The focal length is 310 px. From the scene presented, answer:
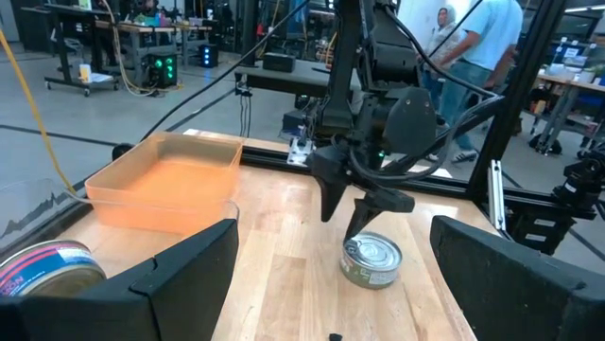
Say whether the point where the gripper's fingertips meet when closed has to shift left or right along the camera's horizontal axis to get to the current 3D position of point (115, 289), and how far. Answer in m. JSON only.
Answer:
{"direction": "left", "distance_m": 0.047}

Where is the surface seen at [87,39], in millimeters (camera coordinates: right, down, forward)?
(-2711, -1672, 3772)

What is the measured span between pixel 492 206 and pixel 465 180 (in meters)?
0.123

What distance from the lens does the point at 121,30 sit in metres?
3.779

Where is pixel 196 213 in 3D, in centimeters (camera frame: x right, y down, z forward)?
(-15.6, 5.7, 43.8)

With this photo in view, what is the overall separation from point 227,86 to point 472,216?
181.62 inches

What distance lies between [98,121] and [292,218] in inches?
126.04

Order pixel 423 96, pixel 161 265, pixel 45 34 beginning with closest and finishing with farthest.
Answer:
pixel 161 265 → pixel 423 96 → pixel 45 34

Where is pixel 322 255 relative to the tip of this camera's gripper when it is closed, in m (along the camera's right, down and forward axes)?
(0.017, 0.105, 0.357)

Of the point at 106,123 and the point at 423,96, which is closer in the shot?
the point at 423,96

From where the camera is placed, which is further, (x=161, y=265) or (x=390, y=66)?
(x=390, y=66)

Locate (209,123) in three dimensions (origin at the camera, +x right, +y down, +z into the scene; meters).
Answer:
(-1.033, -0.541, 3.302)

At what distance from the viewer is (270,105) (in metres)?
4.116

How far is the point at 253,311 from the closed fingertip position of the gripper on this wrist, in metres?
0.295

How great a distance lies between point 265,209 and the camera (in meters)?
0.556

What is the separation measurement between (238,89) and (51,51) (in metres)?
4.919

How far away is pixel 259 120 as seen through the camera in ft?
11.625

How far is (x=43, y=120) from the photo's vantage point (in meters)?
2.810

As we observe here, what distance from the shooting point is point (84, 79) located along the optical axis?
359.3 cm

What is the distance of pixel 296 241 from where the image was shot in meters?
0.486

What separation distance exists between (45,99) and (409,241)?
418.7cm

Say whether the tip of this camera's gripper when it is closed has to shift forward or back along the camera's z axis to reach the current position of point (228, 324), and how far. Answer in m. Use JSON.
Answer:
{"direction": "forward", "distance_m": 0.229}

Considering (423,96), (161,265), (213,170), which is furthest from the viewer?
(213,170)

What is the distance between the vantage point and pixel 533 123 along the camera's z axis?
4.599 m

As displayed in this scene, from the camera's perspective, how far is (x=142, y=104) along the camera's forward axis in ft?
11.932

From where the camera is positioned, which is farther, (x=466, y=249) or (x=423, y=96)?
(x=423, y=96)

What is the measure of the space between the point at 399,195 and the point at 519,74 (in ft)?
1.317
